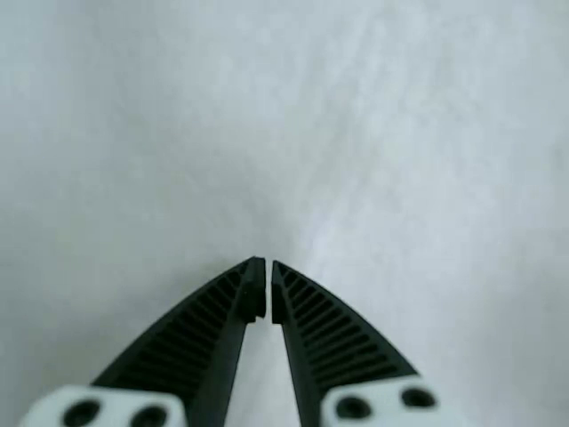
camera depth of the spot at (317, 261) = 13.8 cm
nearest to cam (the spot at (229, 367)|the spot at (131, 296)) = The spot at (229, 367)
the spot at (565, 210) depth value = 13.0 cm
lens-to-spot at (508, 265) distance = 13.1 cm
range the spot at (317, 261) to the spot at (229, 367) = 5.1 cm
